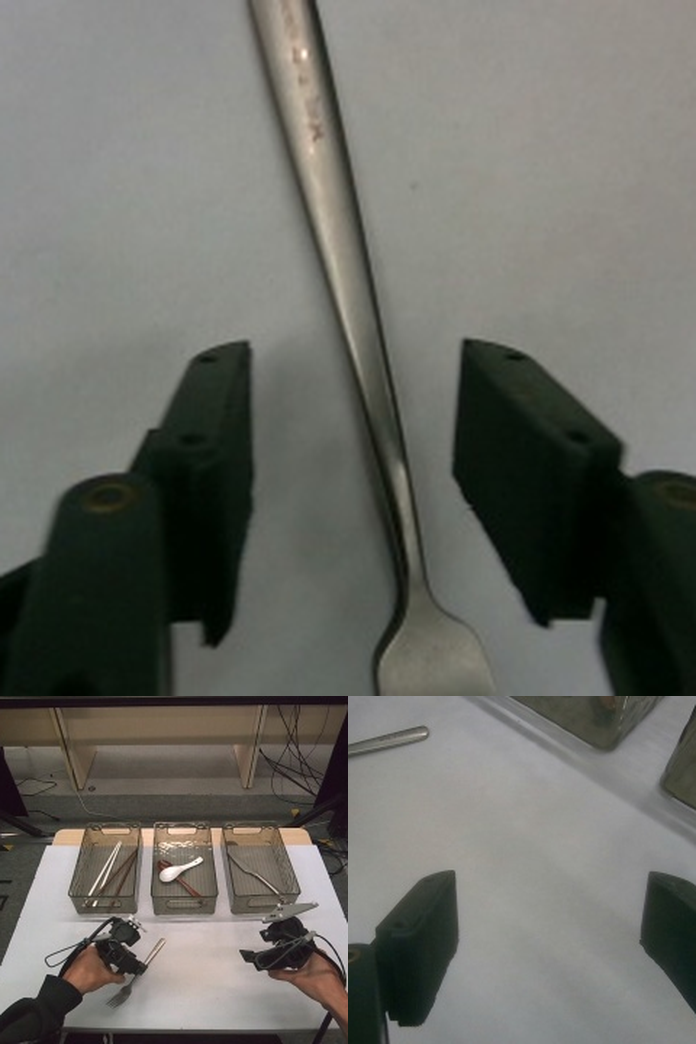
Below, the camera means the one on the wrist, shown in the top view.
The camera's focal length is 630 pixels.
1. which one is more distant the spot at column 27, row 630 or the spot at column 302, row 425
Use a full sentence.
Between the spot at column 27, row 630 and the spot at column 302, row 425, the one lying at greater depth is the spot at column 302, row 425.
2. Find the distance between the fork located at column 349, row 276 and the spot at column 302, row 425. Use a full sentence.
Measured in 3D, the distance from the fork located at column 349, row 276 to the spot at column 302, row 425 is 3.1 centimetres.
3. Need depth of the fork located at column 349, row 276 from the camera. Use a full sentence.
The fork located at column 349, row 276 lies at roughly 12.5 centimetres from the camera.
4. How far do you reckon the spot at column 334, row 569 is from the spot at column 389, row 515? Use a full sentence.
In the real scene, the spot at column 334, row 569 and the spot at column 389, row 515 are separated by 1.5 centimetres, point to point.
5. what's the real distance the spot at column 509, row 186 to the spot at column 686, row 116
Use a full sentence.
The straight-line distance between the spot at column 509, row 186 and the spot at column 686, row 116 is 4.4 centimetres.
6. what is distance of the spot at column 389, row 515 to the camera
Use a full sentence.
Looking through the camera, the spot at column 389, row 515 is about 12.6 centimetres away.
